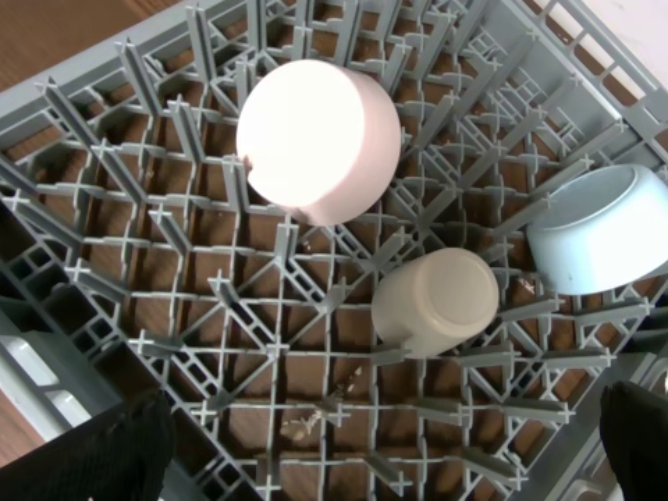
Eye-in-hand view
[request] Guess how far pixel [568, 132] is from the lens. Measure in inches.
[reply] About 17.1 in
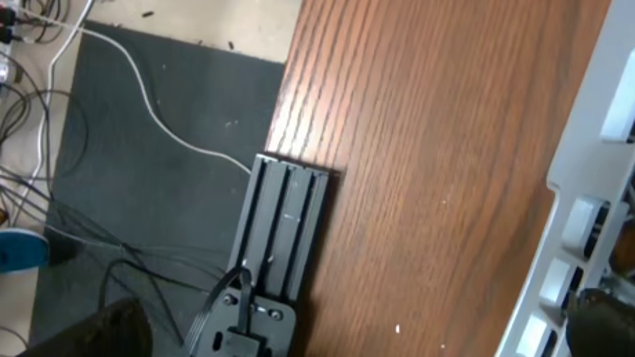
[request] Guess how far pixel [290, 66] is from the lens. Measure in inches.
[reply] About 14.1 in
